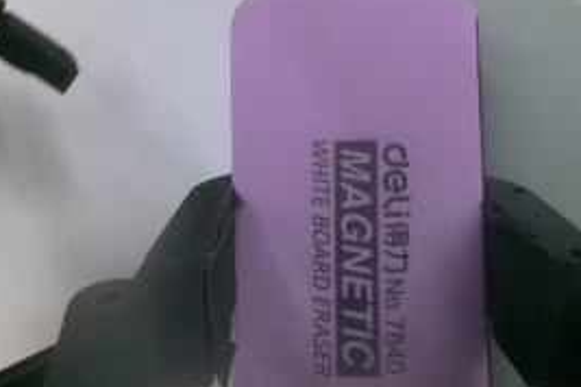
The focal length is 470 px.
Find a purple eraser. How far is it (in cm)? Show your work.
Location: (360, 364)
Opposite edges: (240, 213), (479, 213)
Span in the image = 479 - 240 = 239 px
Real span ≈ 4.2 cm
Depth = focal length × real span / span in the image = 470 × 4.2 / 239 = 8.3 cm
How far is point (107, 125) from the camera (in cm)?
29.8
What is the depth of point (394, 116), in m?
0.083
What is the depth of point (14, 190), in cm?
25.9
